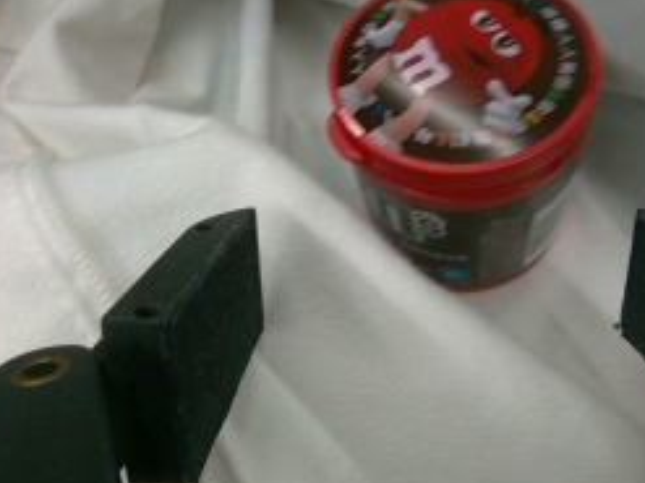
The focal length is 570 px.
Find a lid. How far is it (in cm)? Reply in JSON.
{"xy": [463, 71], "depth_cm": 12.7}
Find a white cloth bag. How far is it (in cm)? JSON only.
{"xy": [445, 434], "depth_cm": 11.3}
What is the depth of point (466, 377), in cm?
11.4
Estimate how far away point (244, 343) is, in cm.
9.0
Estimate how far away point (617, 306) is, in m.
0.17
